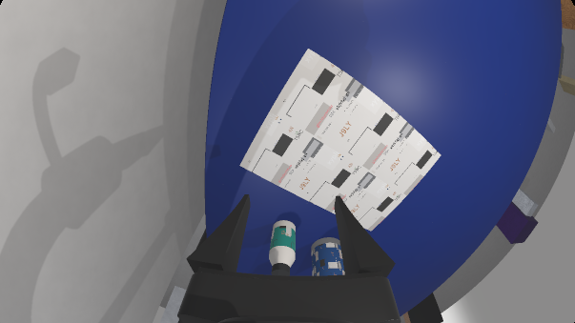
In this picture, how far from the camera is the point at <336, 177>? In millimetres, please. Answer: 333 millimetres
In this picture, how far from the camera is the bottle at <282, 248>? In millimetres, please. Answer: 319 millimetres
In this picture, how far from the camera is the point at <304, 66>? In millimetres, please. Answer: 257 millimetres
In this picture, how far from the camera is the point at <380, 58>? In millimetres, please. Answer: 243 millimetres
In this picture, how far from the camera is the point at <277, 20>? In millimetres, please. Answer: 229 millimetres
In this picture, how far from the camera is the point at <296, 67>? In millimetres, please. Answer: 258 millimetres
